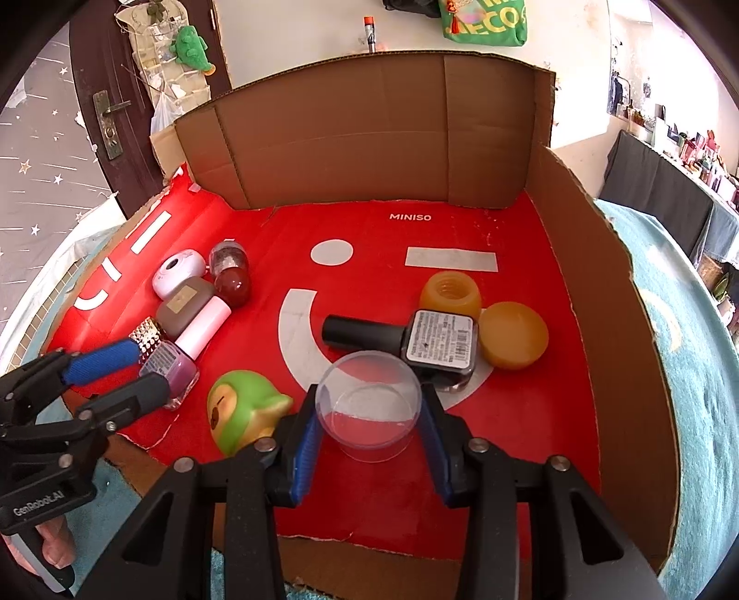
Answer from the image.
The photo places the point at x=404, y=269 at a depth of 18.9 cm.
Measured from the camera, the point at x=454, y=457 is 7.3 cm away.
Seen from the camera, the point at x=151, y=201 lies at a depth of 20.8 cm.
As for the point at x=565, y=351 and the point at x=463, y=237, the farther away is the point at x=463, y=237.
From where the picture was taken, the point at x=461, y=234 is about 20.6 cm away.
